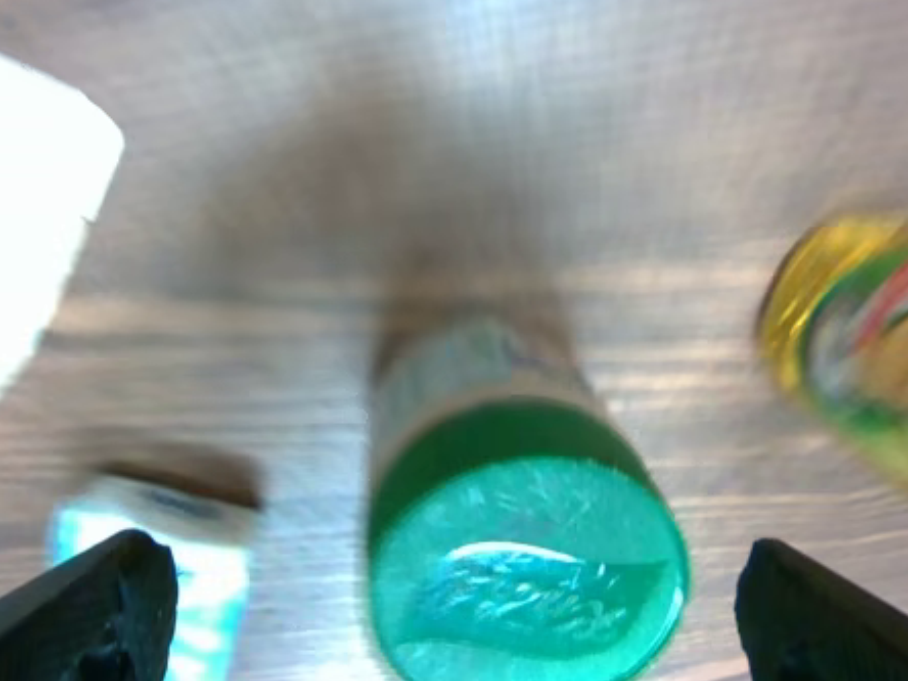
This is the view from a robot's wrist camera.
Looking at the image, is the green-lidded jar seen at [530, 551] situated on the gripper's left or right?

Right

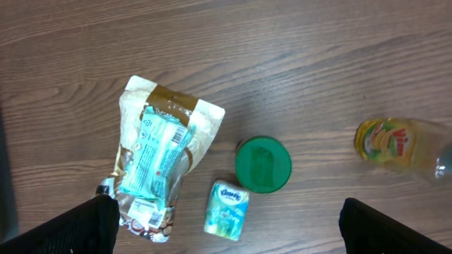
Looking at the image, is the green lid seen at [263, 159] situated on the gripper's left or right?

Right

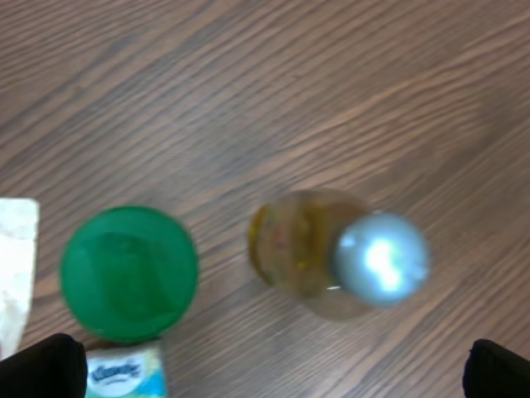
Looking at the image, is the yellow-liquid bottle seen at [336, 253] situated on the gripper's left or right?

Right

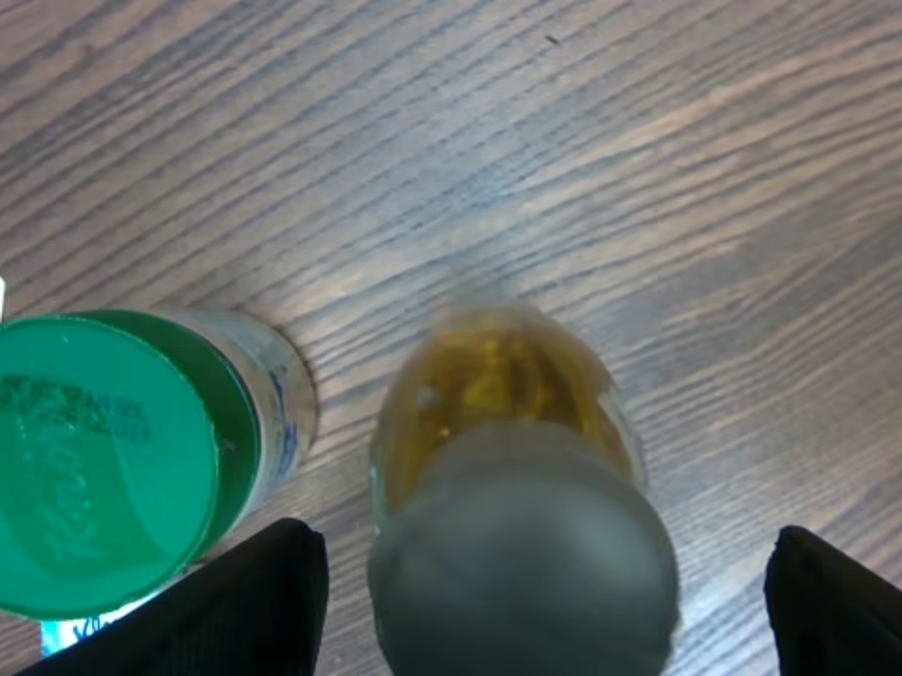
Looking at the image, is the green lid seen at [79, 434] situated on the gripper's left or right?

Left

